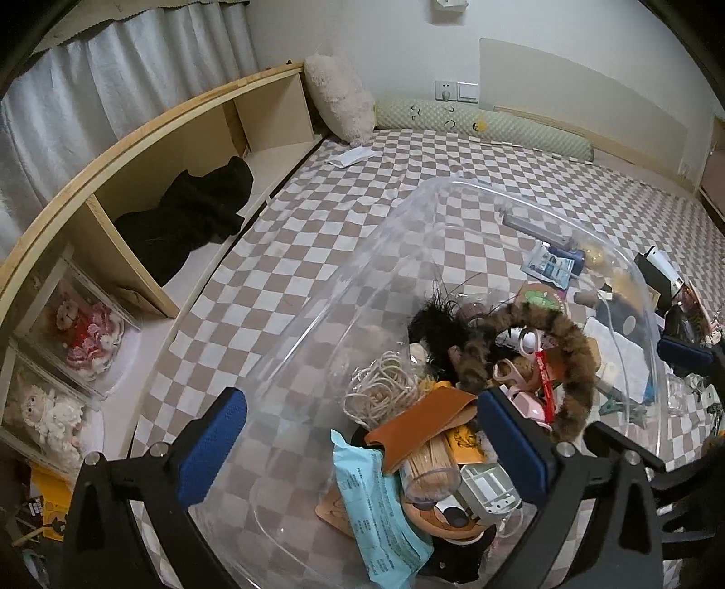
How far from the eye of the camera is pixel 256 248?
0.49m

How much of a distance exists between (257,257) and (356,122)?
575 mm

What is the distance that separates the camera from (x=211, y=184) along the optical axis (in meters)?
0.50

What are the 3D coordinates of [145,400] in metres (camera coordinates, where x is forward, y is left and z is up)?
(0.317, 0.329, -0.138)

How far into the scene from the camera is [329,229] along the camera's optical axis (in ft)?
1.70

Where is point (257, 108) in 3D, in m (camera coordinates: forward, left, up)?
(0.674, 0.329, 0.649)

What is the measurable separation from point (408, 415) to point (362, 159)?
699 millimetres

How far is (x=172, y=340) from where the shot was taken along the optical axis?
37.6 centimetres

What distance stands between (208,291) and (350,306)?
357 millimetres

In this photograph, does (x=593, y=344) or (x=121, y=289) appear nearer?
(x=593, y=344)

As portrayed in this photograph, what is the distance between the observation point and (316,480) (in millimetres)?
265

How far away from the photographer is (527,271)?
427 mm

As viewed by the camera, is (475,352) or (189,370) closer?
(475,352)

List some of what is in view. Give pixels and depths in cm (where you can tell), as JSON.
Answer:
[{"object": "brown leather strap", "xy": [419, 424], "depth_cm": 21.4}, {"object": "clear bin", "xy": [317, 313]}]

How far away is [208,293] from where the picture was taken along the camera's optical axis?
43.2cm

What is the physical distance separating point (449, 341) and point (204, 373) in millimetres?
336

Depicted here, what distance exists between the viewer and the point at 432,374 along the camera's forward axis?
0.30 m

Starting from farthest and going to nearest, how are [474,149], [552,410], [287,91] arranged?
[474,149], [287,91], [552,410]
